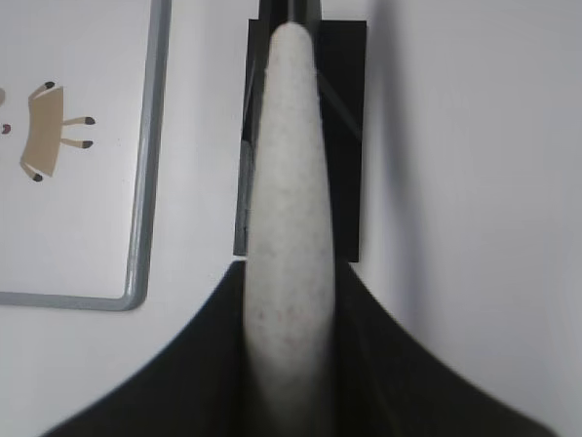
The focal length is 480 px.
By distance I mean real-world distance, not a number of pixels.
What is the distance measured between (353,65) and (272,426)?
0.845ft

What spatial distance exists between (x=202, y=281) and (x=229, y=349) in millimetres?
227

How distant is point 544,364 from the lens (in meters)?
0.280

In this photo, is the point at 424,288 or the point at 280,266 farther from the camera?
the point at 424,288

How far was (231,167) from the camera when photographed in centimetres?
30.7

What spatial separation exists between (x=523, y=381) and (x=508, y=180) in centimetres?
11.7

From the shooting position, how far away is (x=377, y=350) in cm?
7.9

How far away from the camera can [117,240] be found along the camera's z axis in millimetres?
304

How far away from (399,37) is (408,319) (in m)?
0.177

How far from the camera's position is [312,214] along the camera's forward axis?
96mm

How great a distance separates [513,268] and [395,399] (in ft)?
0.817

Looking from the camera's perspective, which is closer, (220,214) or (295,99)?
(295,99)

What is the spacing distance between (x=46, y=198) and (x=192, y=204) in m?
0.094

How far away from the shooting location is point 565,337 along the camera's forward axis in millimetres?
280

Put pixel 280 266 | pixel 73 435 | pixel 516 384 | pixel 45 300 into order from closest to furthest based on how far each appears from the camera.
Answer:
pixel 73 435
pixel 280 266
pixel 516 384
pixel 45 300

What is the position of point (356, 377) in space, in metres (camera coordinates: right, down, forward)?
(0.010, 0.025, 0.076)

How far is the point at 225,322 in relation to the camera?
0.290 ft

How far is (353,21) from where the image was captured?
30.4 cm

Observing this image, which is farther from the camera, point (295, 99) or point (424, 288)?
point (424, 288)

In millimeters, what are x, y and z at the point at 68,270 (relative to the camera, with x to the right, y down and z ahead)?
(-140, 33, 306)

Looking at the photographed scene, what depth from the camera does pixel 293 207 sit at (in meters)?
0.096

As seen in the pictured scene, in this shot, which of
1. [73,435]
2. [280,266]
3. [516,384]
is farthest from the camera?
[516,384]

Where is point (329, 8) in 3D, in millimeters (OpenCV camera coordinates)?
(25, -137, 308)
